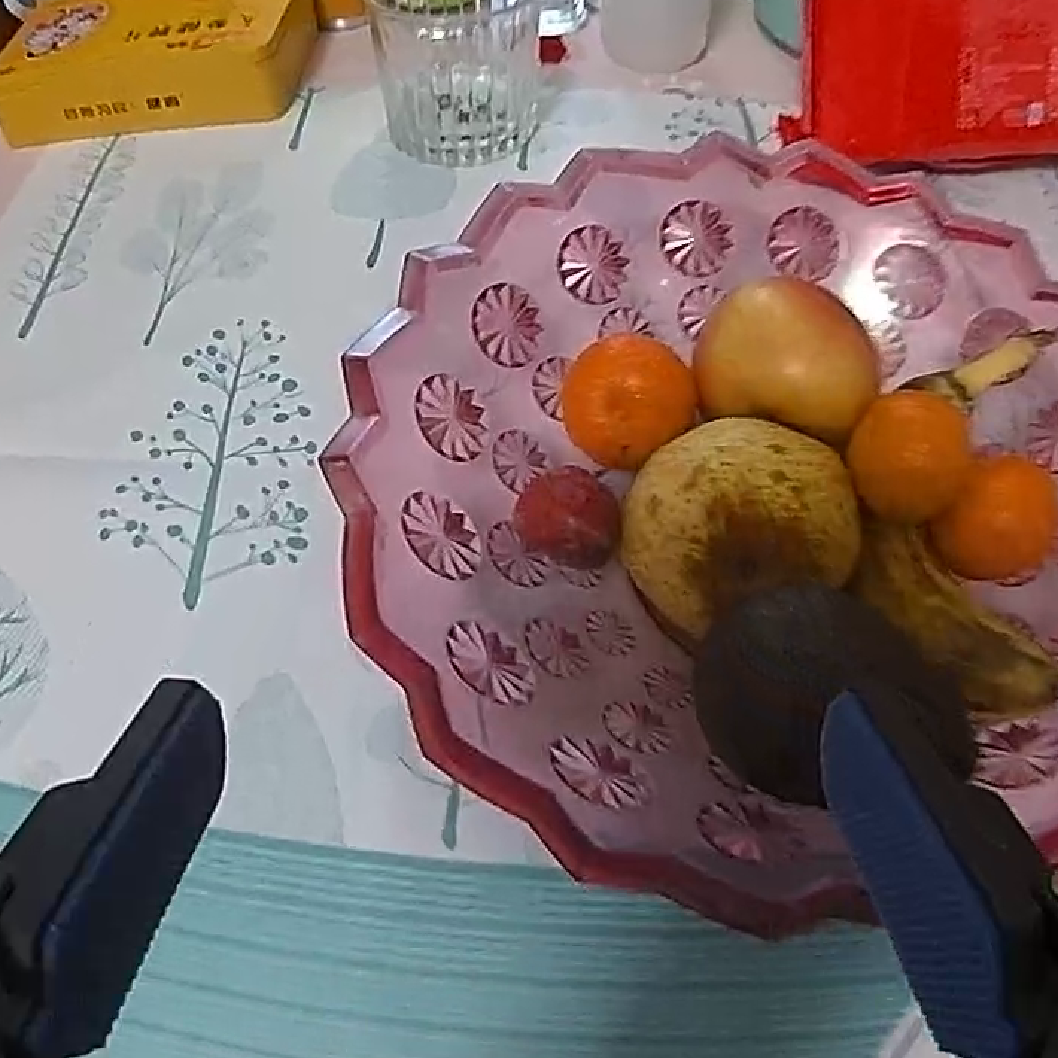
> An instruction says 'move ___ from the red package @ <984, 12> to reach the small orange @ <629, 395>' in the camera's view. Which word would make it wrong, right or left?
Right
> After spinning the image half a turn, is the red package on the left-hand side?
Yes
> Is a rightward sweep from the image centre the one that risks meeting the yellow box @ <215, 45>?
No
